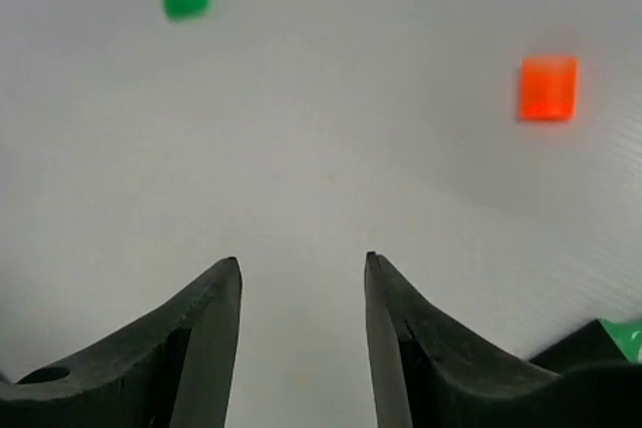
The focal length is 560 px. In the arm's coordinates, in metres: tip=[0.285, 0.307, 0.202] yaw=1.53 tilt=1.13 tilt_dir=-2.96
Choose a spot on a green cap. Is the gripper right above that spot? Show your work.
Green cap: at (631, 333)
Spot straight below the gripper: (445, 288)
Error right in the image ≈ 0.086 m
Error up in the image ≈ -0.024 m
Image right, in the arm's axes = (cos(yaw), sin(yaw)) = (cos(1.53), sin(1.53)) = (0.041, 0.999)
Image up, in the arm's axes = (-sin(yaw), cos(yaw)) = (-0.999, 0.041)
Move = error right * image right + error up * image up = 0.086 * (0.041, 0.999) + (-0.024) * (-0.999, 0.041) = (0.028, 0.085) m
New position = tip + move = (0.285, 0.307) + (0.028, 0.085) = (0.313, 0.392) m
Distance to move = sqrt(0.028^2 + 0.085^2) = 0.089 m
Lined up (within 0.02 m)? 0.089 >= 0.02, so no
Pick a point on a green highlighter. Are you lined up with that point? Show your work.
Green highlighter: at (603, 340)
Spot straight below the gripper: (445, 288)
Error right in the image ≈ 0.074 m
Error up in the image ≈ -0.026 m
Image right, in the arm's axes = (cos(yaw), sin(yaw)) = (cos(1.53), sin(1.53)) = (0.041, 0.999)
Image up, in the arm's axes = (-sin(yaw), cos(yaw)) = (-0.999, 0.041)
Move = error right * image right + error up * image up = 0.074 * (0.041, 0.999) + (-0.026) * (-0.999, 0.041) = (0.029, 0.073) m
New position = tip + move = (0.285, 0.307) + (0.029, 0.073) = (0.314, 0.380) m
Distance to move = sqrt(0.029^2 + 0.073^2) = 0.079 m
Lined up (within 0.02 m)? 0.079 >= 0.02, so no
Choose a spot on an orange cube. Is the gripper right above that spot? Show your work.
Orange cube: at (547, 76)
Spot straight below the gripper: (445, 288)
Error right in the image ≈ 0.061 m
Error up in the image ≈ 0.106 m
Image right, in the arm's axes = (cos(yaw), sin(yaw)) = (cos(1.53), sin(1.53)) = (0.041, 0.999)
Image up, in the arm's axes = (-sin(yaw), cos(yaw)) = (-0.999, 0.041)
Move = error right * image right + error up * image up = 0.061 * (0.041, 0.999) + 0.106 * (-0.999, 0.041) = (-0.103, 0.065) m
New position = tip + move = (0.285, 0.307) + (-0.103, 0.065) = (0.182, 0.372) m
Distance to move = sqrt((-0.103)^2 + 0.065^2) = 0.122 m
Lined up (within 0.02 m)? 0.122 >= 0.02, so no
